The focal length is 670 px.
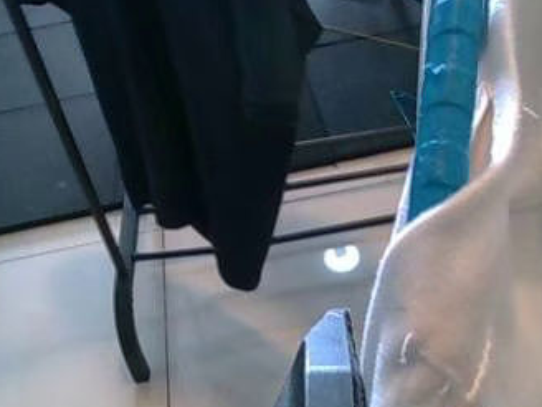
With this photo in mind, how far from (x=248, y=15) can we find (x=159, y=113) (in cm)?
20.8

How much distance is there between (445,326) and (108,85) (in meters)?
0.817

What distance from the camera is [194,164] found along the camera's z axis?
84.2 cm

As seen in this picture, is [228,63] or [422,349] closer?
[422,349]

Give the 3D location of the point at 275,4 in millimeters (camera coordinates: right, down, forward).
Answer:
(5, -179, 619)

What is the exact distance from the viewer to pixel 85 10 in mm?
772

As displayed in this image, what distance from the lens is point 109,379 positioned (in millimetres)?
1044

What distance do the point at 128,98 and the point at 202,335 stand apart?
42.1 centimetres

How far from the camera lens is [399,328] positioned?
0.210 ft

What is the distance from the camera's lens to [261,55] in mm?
645

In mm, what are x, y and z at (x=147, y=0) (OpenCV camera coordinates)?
(-124, -206, 709)

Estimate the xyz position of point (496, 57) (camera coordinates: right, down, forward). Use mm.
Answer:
(31, -20, 91)

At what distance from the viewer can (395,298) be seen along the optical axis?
0.215 ft

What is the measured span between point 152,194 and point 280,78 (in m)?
0.310

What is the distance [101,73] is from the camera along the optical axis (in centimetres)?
82.9

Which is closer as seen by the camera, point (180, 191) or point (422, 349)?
point (422, 349)

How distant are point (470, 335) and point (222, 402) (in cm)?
95.2

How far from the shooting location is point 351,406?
69mm

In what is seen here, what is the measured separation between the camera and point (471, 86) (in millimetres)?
81
